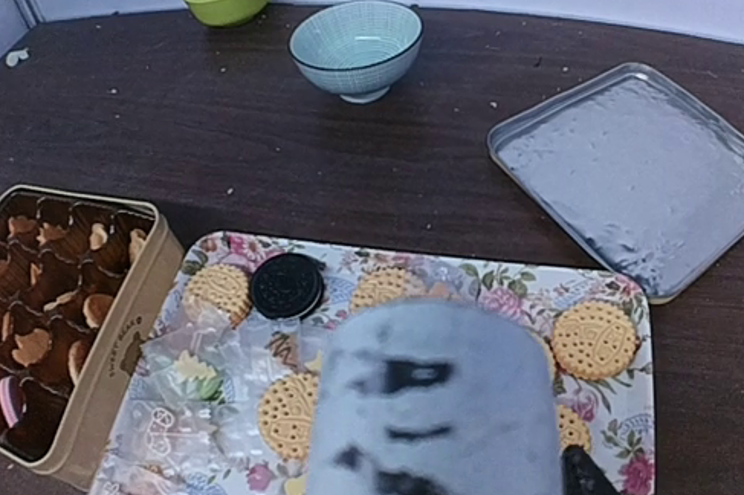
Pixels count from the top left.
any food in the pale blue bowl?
No, it looks empty.

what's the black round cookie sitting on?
It's on the white tray with the floral pattern.

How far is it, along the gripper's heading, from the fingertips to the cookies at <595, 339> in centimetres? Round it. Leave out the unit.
16

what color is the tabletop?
The tabletop is dark brown.

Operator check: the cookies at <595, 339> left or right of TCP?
right

